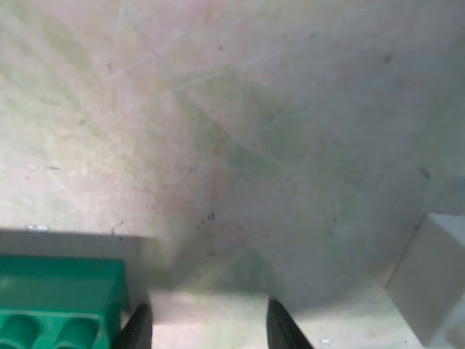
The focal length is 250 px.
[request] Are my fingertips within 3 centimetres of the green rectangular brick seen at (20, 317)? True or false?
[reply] False
